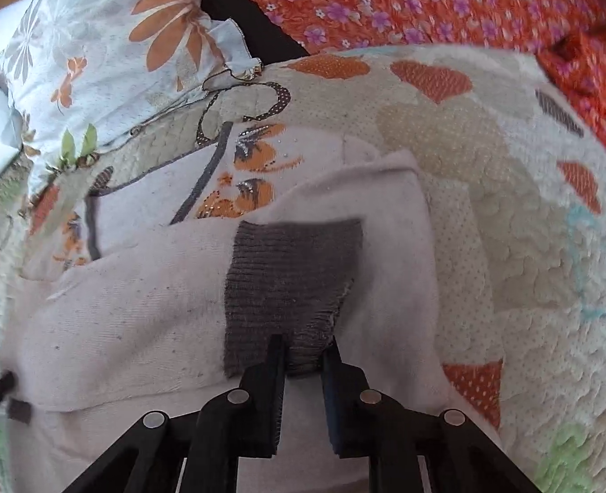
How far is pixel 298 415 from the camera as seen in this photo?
0.10 m

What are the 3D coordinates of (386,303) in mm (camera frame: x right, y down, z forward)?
(39, 26, 123)

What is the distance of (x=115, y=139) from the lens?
288 millimetres

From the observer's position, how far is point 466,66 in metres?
0.24

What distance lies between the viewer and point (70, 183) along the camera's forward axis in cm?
28.7

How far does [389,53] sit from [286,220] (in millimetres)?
287

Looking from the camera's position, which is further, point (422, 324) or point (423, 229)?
point (423, 229)

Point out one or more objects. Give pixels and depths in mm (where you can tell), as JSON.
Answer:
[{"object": "dark grey ribbed cuff", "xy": [291, 275], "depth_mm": 130}, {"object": "orange floral cloth", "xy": [437, 2]}]

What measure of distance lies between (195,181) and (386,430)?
20.0 cm

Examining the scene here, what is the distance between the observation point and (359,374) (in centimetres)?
8.8

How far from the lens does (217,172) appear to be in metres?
0.20

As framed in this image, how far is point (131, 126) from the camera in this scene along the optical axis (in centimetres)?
28.6

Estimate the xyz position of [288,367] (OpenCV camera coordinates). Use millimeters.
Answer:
(-6, 51, 108)

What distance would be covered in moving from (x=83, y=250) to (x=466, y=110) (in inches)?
15.22

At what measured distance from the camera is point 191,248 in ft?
0.48

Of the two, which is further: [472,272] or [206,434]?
[472,272]

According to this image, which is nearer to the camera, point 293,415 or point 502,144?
point 293,415

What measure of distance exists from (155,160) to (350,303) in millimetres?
240
